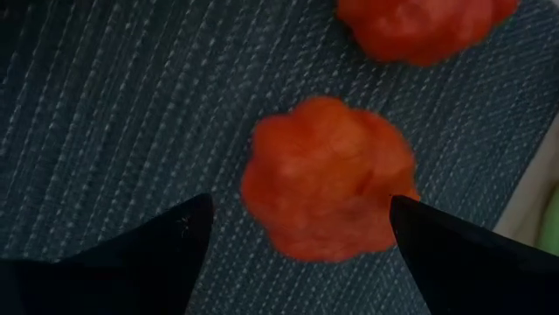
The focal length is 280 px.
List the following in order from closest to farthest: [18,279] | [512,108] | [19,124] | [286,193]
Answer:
[18,279]
[286,193]
[19,124]
[512,108]

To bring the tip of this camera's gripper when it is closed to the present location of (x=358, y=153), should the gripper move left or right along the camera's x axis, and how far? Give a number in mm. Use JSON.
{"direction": "right", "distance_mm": 18}

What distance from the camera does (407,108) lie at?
0.566 ft

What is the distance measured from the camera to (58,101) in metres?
0.125

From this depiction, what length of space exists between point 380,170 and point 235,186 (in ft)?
0.259

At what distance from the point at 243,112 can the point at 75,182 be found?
0.087 m

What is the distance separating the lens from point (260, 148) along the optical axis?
0.108 meters

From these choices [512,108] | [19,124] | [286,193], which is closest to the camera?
[286,193]

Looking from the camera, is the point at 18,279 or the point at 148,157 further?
the point at 148,157

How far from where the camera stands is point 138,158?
13.9cm

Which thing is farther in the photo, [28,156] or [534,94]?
[534,94]

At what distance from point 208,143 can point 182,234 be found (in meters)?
0.075

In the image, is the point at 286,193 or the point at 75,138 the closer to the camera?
the point at 286,193

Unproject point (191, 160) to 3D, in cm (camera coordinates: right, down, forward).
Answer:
(-4.6, 0.0, 14.6)

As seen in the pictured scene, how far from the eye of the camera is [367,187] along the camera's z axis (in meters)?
0.109

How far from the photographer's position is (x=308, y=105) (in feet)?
0.377

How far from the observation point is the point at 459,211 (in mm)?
201

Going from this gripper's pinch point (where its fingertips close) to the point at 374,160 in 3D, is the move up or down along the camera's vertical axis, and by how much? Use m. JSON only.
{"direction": "up", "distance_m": 0.019}

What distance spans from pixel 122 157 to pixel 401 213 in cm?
12.7

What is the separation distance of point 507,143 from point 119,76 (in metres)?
0.247

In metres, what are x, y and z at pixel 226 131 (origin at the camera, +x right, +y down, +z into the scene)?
(-0.028, -0.015, 0.147)

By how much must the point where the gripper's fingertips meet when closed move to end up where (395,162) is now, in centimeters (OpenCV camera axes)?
(3.5, -1.8, 0.2)

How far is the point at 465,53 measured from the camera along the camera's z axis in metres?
0.175

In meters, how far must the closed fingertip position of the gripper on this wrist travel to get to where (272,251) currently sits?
0.071

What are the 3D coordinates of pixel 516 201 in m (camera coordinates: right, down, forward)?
(0.180, 0.032, 0.214)

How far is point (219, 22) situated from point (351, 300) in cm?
18.9

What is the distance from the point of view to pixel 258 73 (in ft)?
0.477
